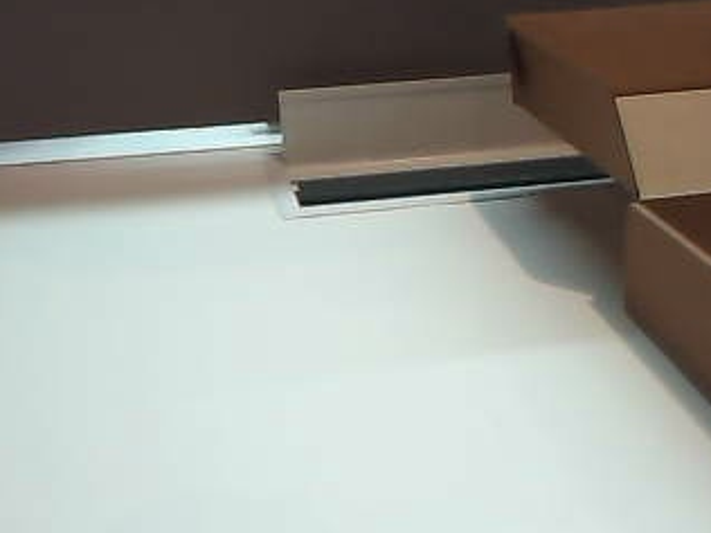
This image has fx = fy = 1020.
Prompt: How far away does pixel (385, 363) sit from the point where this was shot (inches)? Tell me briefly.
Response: The camera is 19.1 in from pixel (385, 363).

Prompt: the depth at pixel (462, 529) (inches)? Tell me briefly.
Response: It's 14.7 in away.

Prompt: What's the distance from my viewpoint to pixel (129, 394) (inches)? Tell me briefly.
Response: 18.4 in from the camera.

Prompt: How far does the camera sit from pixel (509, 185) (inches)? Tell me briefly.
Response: It's roughly 27.5 in from the lens.

